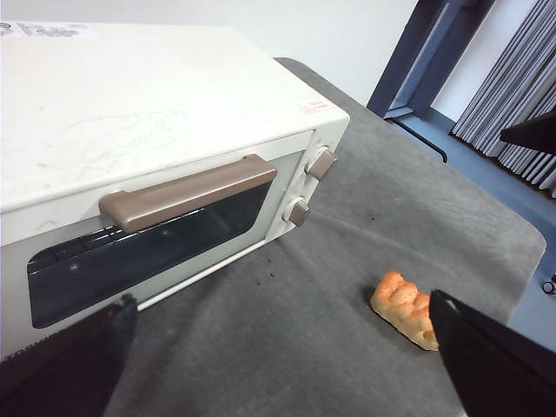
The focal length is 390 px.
Question: Need depth of the golden-brown bread from the camera. Report lengths in inches. Number only.
Answer: 18.7

Question: Estimate how far the golden-brown bread sits to the left or right of the gripper tips. Report lengths in inches.
Answer: right: 5.6

Question: In the wrist image, what vertical offset does the golden-brown bread have from the end effector's pointing axis, in inches?
Answer: down: 8.2

